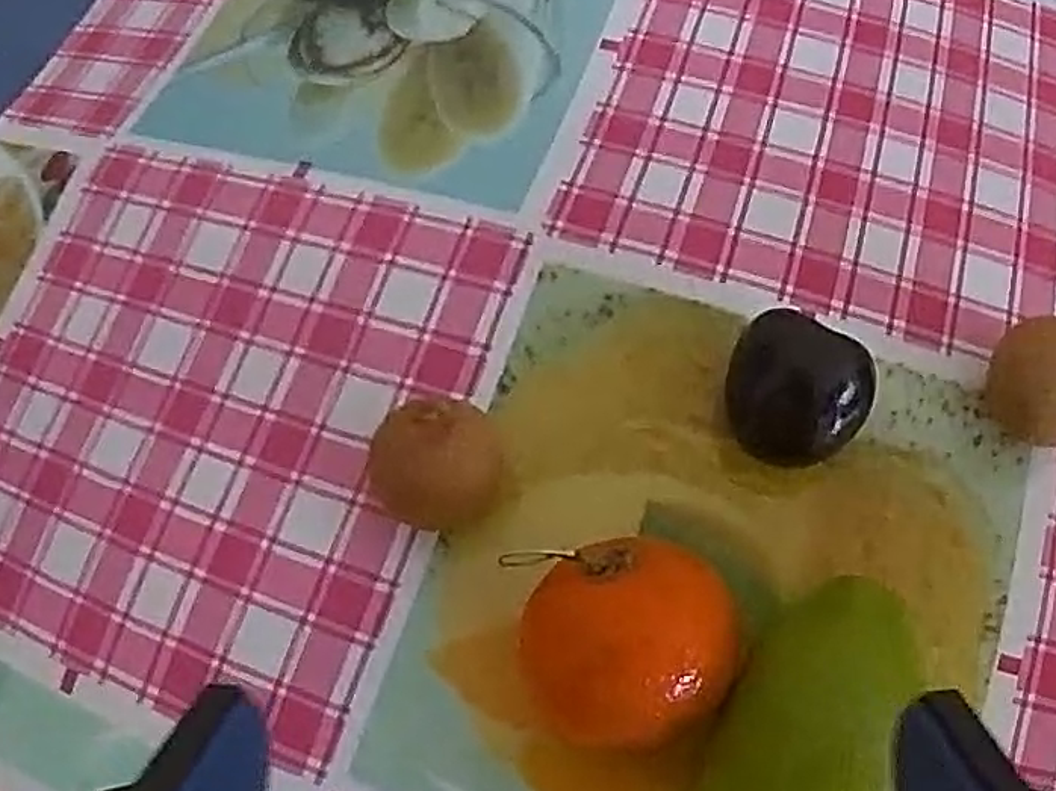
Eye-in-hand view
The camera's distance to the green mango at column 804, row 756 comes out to 134 millimetres.
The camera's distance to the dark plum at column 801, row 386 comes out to 166 millimetres.
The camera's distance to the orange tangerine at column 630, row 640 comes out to 140 millimetres.
